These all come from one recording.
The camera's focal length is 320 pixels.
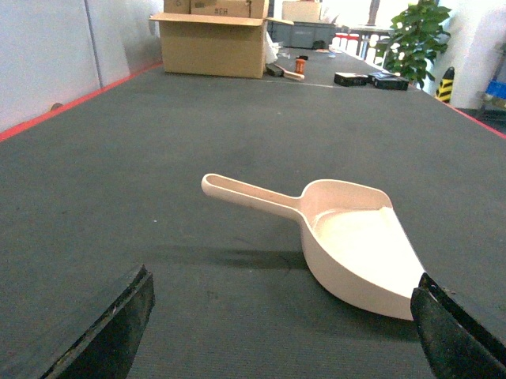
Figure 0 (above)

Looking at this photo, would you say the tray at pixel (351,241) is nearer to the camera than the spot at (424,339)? no
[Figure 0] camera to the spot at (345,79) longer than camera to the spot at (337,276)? yes
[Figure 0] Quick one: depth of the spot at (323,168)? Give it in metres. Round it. 0.65 m
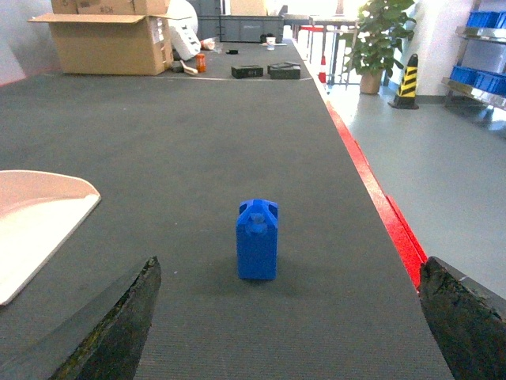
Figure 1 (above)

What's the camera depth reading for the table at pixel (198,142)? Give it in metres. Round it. 0.78 m
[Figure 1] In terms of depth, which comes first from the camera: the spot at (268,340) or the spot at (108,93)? the spot at (268,340)
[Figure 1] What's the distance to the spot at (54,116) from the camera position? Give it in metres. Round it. 0.94 m
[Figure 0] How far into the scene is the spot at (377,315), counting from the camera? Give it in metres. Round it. 0.33 m
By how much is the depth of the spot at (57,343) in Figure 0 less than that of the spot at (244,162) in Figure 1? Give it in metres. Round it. 0.61 m
